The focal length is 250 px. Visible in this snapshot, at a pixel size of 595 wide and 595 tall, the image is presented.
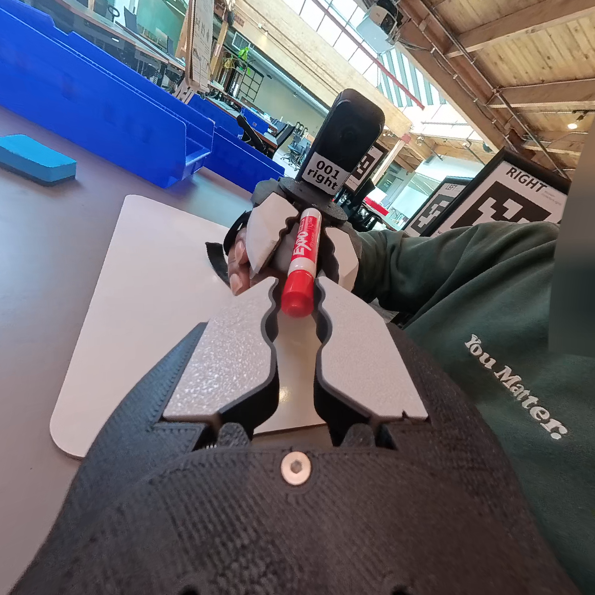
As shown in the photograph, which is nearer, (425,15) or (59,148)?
(59,148)

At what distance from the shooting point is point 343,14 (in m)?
4.527

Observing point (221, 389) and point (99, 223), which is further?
point (99, 223)

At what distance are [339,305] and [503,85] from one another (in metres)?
6.298

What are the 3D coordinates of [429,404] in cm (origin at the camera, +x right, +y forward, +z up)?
(3.5, 6.7, -2.9)

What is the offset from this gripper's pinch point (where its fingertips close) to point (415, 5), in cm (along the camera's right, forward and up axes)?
(169.9, 345.1, 419.8)

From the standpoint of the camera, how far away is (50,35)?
1.362 feet

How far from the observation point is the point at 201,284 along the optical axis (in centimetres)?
26.6

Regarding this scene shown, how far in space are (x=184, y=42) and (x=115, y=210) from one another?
22.175 feet

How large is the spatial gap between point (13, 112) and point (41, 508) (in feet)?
1.579

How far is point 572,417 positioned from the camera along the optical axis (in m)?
0.195

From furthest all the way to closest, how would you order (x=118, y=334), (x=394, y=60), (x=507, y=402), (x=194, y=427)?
(x=394, y=60) > (x=507, y=402) > (x=118, y=334) > (x=194, y=427)

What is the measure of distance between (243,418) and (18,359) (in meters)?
0.154

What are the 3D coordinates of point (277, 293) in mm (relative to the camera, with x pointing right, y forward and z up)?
(-10, 122, 2)

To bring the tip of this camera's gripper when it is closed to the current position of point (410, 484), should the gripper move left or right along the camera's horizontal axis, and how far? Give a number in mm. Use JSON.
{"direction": "right", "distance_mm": 22}

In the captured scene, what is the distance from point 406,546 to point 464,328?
32.7 centimetres

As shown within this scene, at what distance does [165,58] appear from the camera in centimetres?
362.6

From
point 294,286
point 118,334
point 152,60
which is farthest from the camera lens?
point 152,60

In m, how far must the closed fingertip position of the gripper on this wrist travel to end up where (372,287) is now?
0.343

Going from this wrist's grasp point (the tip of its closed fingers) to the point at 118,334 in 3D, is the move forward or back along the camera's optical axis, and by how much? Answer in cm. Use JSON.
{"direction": "forward", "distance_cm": 3.2}

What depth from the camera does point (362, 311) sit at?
0.101 m

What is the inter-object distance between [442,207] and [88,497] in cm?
107.0

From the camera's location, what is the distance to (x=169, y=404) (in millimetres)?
65

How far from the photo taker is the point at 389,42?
3687 millimetres

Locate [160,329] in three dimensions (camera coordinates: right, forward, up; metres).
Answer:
(-0.108, 0.197, -0.025)

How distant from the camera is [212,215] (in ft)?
1.371
